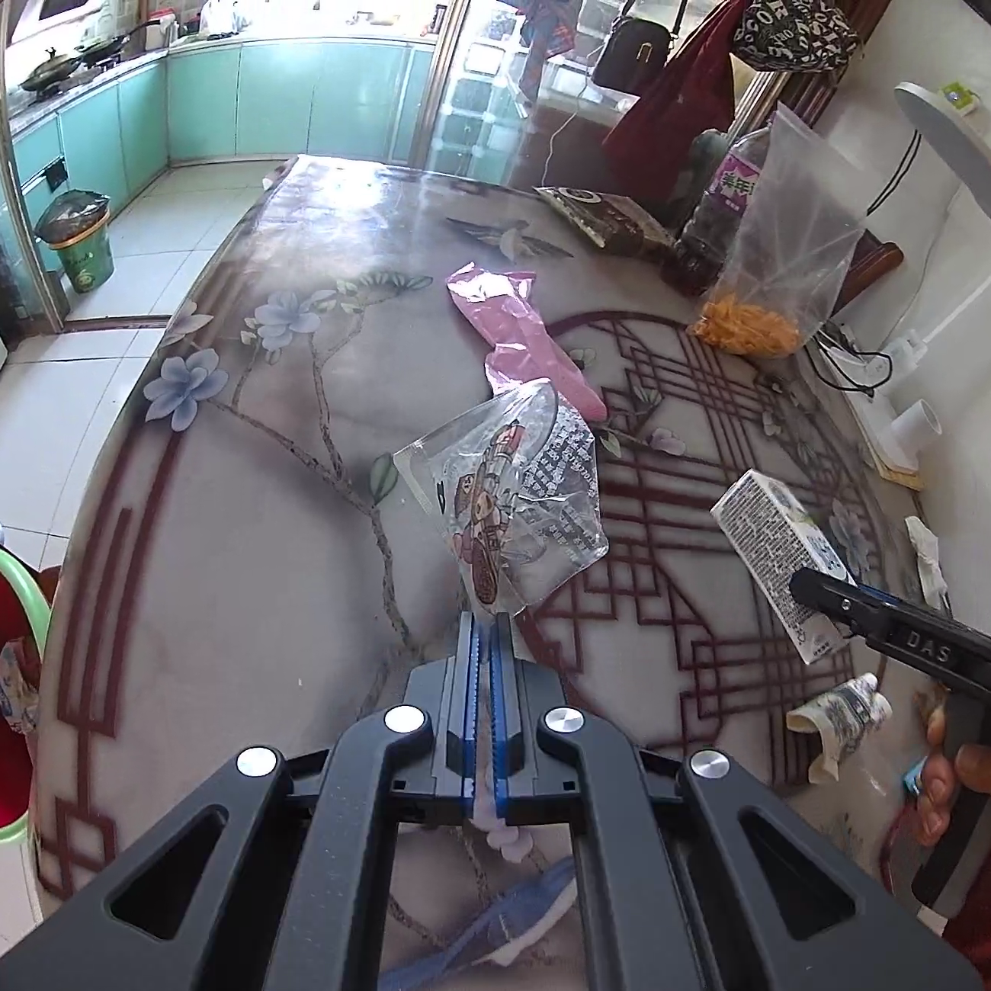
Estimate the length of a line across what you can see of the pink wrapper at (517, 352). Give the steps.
Actual size ≈ 5.0 cm
Edge pixels: (485, 370), (549, 335)
Apparent size = √((549 - 485)² + (370 - 335)²) = 73 px
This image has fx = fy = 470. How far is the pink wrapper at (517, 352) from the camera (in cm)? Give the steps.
Depth = focal length × actual size / apparent size = 470 × 5.0 / 73 = 32.2 cm
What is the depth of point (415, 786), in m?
0.07
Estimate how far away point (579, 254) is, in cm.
43.6
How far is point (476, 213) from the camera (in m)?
0.43
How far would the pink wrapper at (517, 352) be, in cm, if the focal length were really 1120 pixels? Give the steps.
Depth = focal length × actual size / apparent size = 1120 × 5.0 / 73 = 76.7 cm
